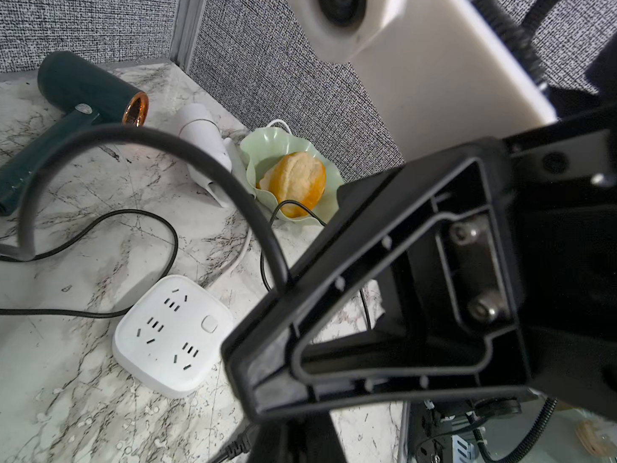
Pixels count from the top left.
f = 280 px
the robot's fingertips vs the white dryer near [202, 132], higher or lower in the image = lower
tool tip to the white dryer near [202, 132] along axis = 0.375 m
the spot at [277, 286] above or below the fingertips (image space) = above
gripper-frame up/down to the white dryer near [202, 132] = up by 0.017 m
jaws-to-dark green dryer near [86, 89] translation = left by 0.260 m, up by 0.074 m, forward by 0.335 m
